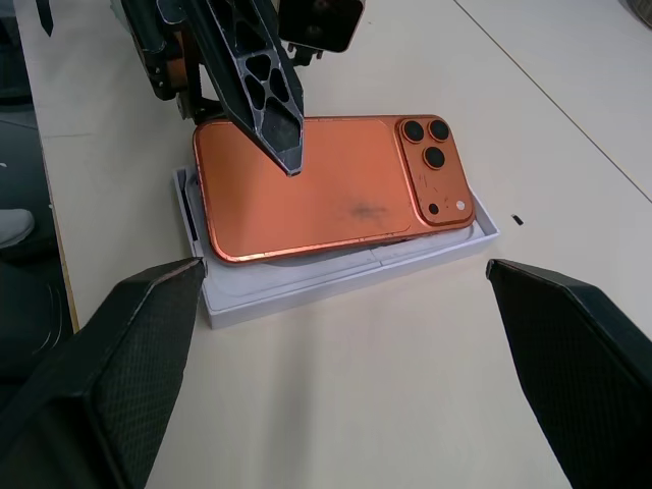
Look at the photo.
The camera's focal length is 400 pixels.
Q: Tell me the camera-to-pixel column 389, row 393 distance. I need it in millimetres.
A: 210 mm
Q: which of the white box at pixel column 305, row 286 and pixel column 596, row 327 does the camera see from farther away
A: the white box at pixel column 305, row 286
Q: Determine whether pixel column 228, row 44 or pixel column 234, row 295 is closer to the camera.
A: pixel column 228, row 44
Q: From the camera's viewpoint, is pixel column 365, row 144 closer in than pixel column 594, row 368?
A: nope
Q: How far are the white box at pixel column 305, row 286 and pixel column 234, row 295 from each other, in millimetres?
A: 38 mm
